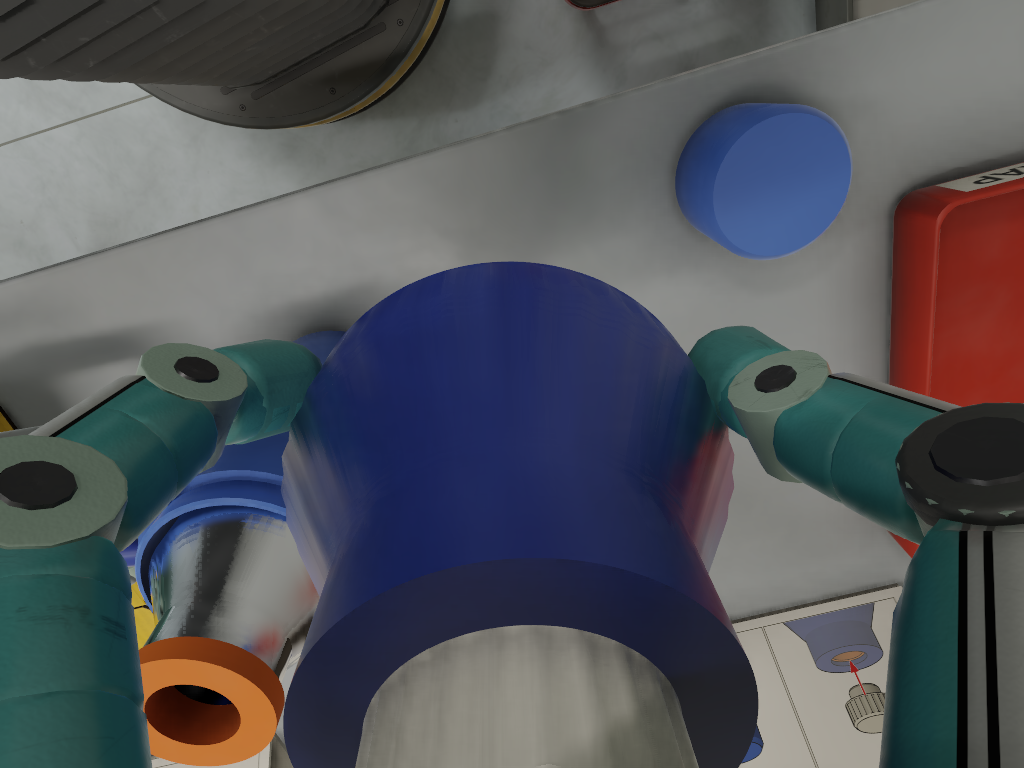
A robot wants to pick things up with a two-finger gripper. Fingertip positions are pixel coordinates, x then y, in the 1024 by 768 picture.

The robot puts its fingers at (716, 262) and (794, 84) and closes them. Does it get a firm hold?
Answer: Yes

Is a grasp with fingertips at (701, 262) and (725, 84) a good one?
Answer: Yes

